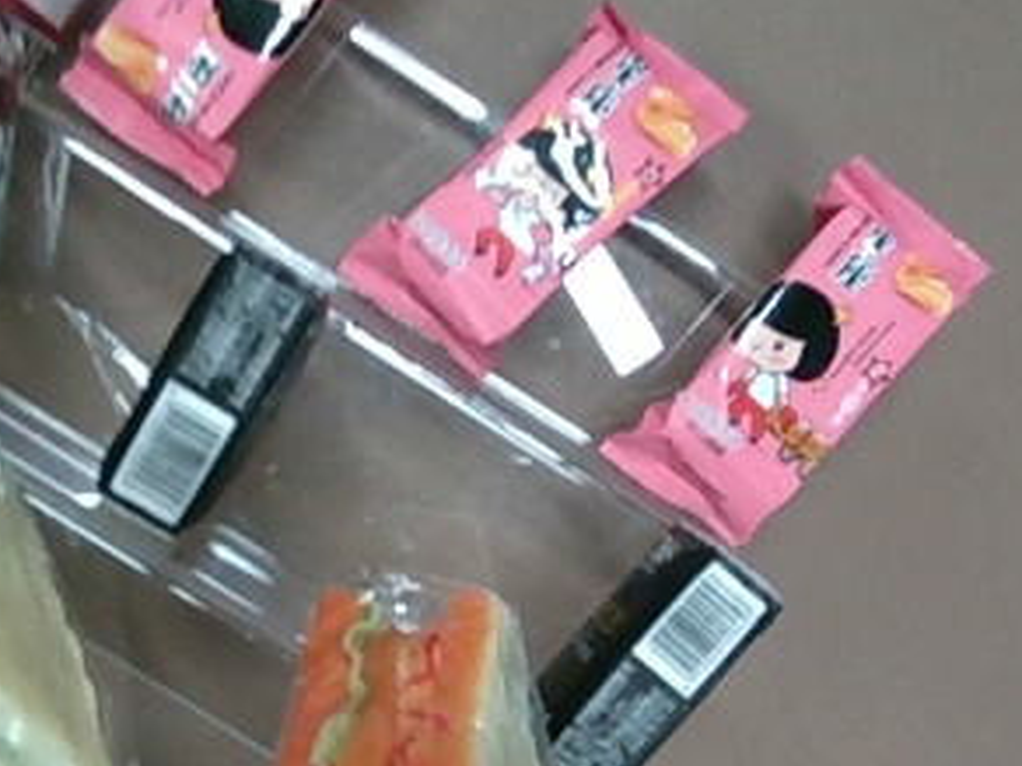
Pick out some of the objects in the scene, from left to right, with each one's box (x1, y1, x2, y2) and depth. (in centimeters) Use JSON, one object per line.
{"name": "small black box", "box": [98, 248, 326, 532], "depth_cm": 33.8}
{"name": "pink snack packet", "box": [343, 3, 746, 378], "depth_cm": 40.6}
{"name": "pink snack packet", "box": [602, 161, 990, 546], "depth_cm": 41.3}

